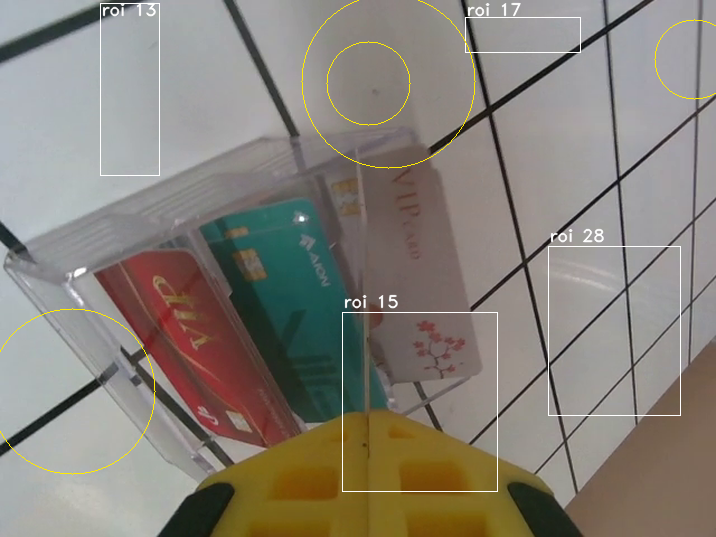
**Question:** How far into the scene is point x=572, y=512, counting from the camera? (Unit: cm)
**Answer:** 45.2cm or so.

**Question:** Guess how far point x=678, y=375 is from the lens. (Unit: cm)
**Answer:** 48.2cm, roughly.

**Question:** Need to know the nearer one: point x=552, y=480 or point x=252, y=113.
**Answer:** Point x=252, y=113 is the nearer one.

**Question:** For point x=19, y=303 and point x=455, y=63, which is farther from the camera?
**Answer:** point x=455, y=63

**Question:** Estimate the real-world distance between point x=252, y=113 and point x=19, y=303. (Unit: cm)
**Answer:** Around 10.1cm, point to point.

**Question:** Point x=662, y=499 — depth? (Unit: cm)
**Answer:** I'd say 44.3cm.

